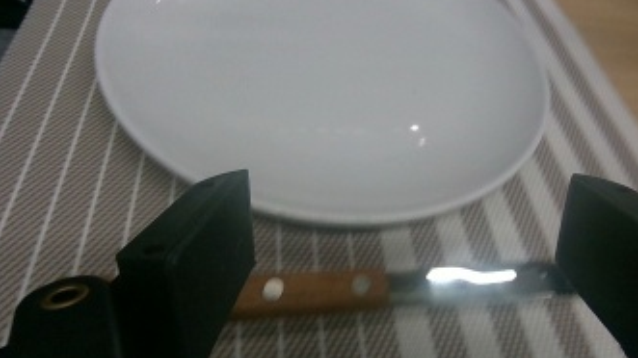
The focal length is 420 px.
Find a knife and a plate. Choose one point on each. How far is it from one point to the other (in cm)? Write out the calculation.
Knife: at (394, 287), depth ≈ 14.4 cm
Plate: at (320, 77), depth ≈ 20.2 cm
Offset in the image plane ≈ 9.3 cm
Depth offset = 20.2 − 14.4 = 5.8 cm
Distance = √(offset in the image plane² + depth offset²) = √(9.3² + 5.8²) = 11.0 cm
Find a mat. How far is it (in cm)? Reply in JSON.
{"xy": [47, 193], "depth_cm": 14.8}
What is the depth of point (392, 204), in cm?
14.9
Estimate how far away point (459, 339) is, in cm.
14.1
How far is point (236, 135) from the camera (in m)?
0.173
